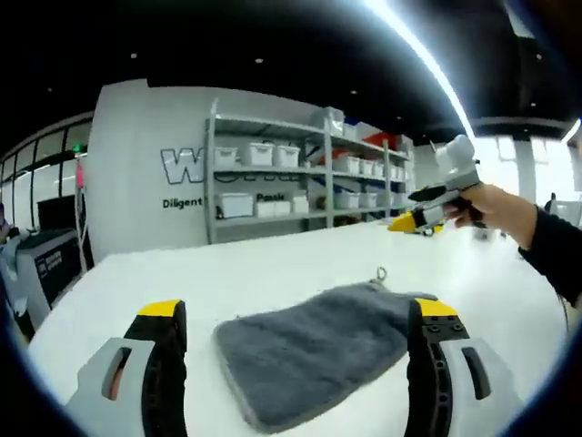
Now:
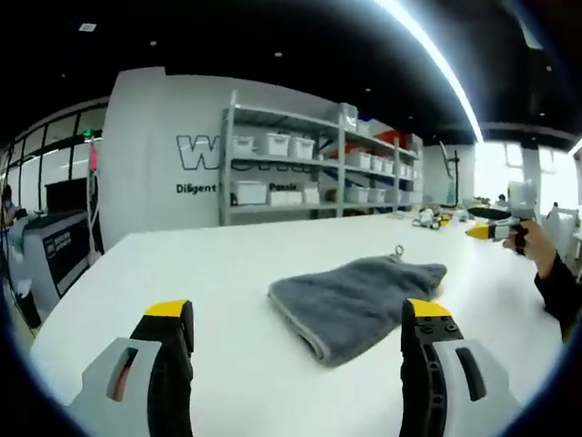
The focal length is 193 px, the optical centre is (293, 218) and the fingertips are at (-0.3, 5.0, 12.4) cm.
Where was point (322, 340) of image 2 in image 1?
[252, 406]
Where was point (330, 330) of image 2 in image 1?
[268, 393]
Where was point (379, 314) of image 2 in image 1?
[334, 377]
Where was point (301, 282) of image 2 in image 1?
[250, 325]
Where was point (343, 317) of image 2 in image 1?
[290, 375]
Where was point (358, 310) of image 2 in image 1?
[311, 369]
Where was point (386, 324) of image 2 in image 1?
[343, 388]
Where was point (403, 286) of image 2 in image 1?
[377, 331]
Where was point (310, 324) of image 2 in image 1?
[245, 383]
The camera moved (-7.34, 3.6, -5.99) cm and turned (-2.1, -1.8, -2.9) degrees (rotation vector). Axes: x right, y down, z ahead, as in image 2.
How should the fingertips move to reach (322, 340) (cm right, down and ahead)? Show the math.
Same point in image 1: (252, 406)
Lens distortion: too large to triangulate
Depth by eye: about 17.5 cm
Right of the camera: about 3.1 cm
Down from the camera: about 13.0 cm
Offset = (right, down, depth) - fingertips = (3.1, 13.0, 17.5) - (-0.3, 5.0, 12.4) = (3.4, 8.0, 5.1) cm
Would the fingertips close on that exact spot? no
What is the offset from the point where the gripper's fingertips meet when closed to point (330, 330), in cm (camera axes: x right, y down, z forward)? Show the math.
Same point in image 1: (268, 393)
Lens distortion: too large to triangulate
Depth by eye: about 19.2 cm
Right of the camera: about 4.2 cm
Down from the camera: about 12.8 cm
Offset = (right, down, depth) - fingertips = (4.2, 12.8, 19.2) - (-0.3, 5.0, 12.4) = (4.5, 7.8, 6.8) cm
Would the fingertips close on that exact spot? no
